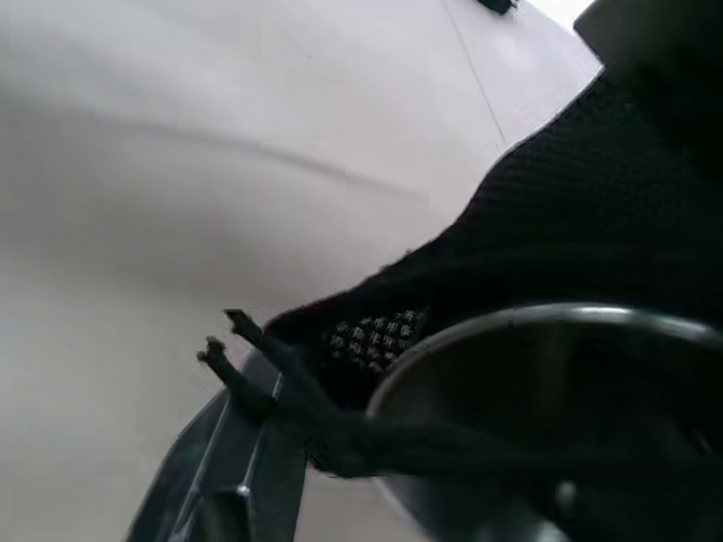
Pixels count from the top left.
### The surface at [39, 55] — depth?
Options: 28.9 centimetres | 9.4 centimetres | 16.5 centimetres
16.5 centimetres

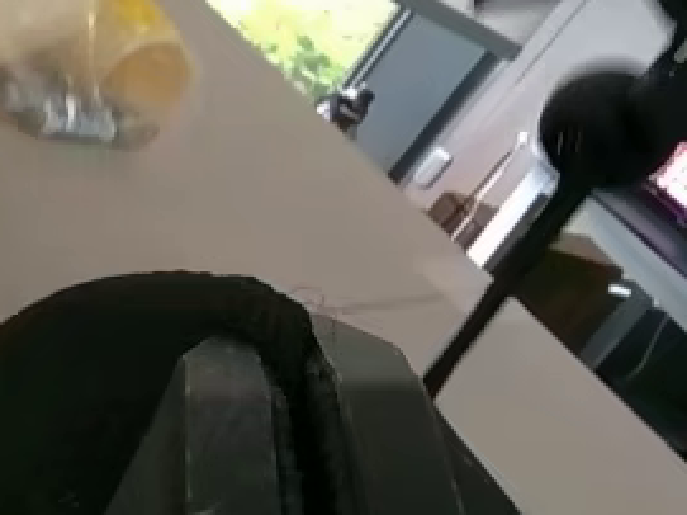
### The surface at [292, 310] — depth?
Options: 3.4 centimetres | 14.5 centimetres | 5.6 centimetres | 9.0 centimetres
9.0 centimetres

